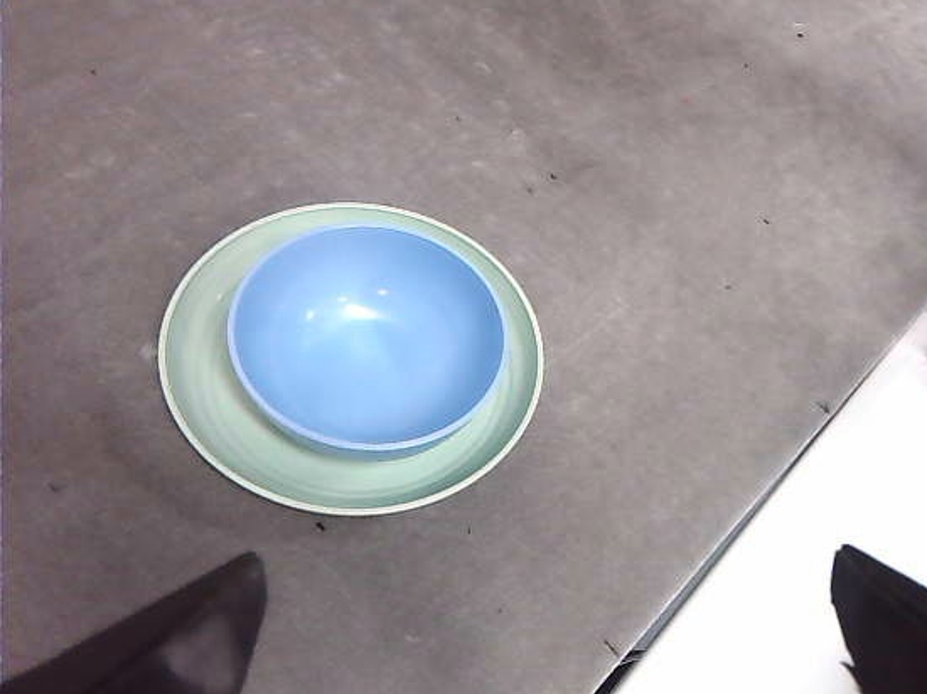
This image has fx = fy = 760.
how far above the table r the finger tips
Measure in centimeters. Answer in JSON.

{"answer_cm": 26.3}

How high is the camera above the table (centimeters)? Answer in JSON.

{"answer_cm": 38.1}

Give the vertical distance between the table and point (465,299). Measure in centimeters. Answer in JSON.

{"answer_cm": 3.0}

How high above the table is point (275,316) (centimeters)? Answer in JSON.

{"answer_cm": 2.1}

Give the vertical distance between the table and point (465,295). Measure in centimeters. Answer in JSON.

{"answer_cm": 3.2}

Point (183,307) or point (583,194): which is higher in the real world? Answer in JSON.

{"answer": "point (183,307)"}

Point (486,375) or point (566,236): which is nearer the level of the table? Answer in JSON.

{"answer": "point (566,236)"}

